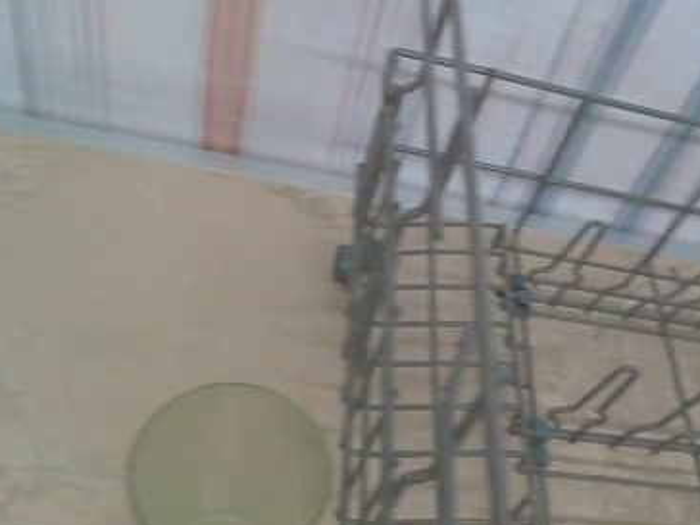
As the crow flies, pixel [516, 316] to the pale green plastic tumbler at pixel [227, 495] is 21.6 cm.
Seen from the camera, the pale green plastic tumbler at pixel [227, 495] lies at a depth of 40.7 cm.
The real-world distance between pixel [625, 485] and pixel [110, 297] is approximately 34.5 cm.
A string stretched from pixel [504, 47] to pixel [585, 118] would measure 9.1 cm.
